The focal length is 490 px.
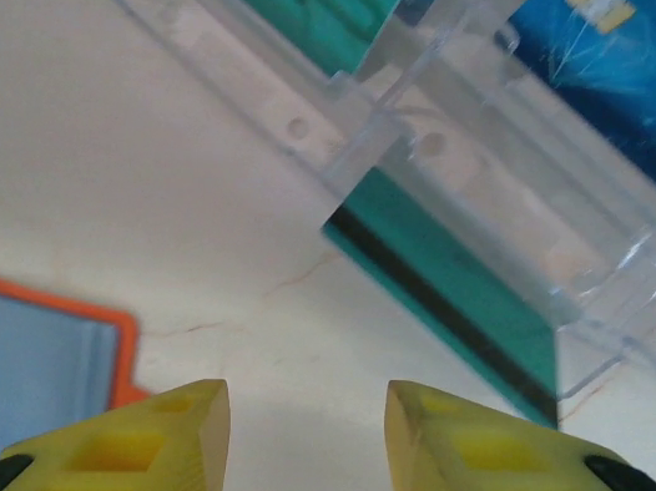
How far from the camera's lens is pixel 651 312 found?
17.4cm

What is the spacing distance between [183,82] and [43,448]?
5.41 inches

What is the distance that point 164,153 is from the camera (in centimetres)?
17.7

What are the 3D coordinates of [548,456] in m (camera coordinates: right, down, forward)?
(0.029, 0.028, 0.067)

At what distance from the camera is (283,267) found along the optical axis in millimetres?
181

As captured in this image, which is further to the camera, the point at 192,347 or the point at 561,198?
the point at 192,347

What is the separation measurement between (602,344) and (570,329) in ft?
0.041

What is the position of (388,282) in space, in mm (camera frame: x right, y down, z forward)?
(16, 10, 132)

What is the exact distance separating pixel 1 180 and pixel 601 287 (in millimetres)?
226

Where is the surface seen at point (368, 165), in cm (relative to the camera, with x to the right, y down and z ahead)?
(1.4, -2.8, 17.1)

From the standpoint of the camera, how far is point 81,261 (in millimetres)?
187

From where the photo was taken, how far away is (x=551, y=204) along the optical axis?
0.555 feet

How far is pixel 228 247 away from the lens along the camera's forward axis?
18.1 centimetres

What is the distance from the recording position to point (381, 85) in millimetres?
166

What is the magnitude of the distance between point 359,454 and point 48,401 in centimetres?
12.7

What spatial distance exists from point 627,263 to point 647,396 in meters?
0.049

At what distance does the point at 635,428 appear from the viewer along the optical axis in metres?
0.182

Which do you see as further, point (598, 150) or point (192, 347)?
point (192, 347)

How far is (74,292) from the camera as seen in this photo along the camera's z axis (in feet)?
0.621

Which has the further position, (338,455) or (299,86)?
(338,455)

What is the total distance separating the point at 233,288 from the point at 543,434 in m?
0.130
